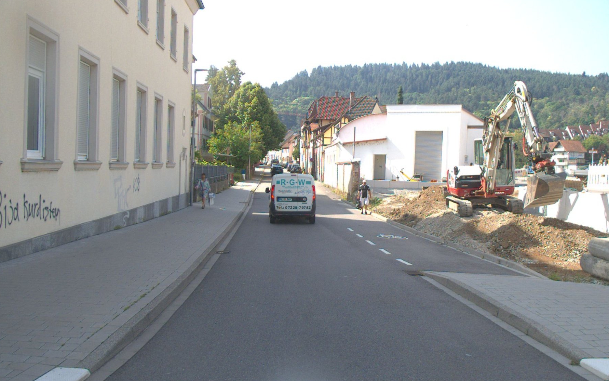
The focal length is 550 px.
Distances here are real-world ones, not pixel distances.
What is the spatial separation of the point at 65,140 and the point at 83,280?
436 centimetres

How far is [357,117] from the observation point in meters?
59.5

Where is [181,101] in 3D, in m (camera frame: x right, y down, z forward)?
(-5.28, -3.64, 23.91)

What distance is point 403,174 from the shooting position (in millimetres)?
45407

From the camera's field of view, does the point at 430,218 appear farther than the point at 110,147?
Yes

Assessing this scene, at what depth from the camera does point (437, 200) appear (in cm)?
2472

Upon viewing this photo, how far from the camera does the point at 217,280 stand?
877 cm

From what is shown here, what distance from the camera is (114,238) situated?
41.6ft

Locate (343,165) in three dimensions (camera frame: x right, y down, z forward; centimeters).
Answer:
(299, -184, 4163)

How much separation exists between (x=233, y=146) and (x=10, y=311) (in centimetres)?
6235

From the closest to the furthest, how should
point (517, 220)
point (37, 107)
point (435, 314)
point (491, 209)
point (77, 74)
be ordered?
point (435, 314) → point (37, 107) → point (77, 74) → point (517, 220) → point (491, 209)

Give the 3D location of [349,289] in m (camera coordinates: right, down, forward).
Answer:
(0.68, 1.41, 8.22)

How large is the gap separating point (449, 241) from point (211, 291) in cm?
975

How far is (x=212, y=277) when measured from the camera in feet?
30.1

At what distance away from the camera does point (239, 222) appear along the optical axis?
2128 centimetres

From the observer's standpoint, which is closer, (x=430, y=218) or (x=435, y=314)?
(x=435, y=314)

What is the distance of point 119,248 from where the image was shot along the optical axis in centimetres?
1109

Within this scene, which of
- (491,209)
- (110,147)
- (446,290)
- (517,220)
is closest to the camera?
(446,290)

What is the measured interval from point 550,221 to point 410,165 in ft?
99.4

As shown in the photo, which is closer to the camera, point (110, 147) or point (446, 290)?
point (446, 290)

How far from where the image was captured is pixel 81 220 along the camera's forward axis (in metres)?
12.2

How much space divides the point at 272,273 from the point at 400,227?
12537 mm

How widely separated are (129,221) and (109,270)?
7.69 m
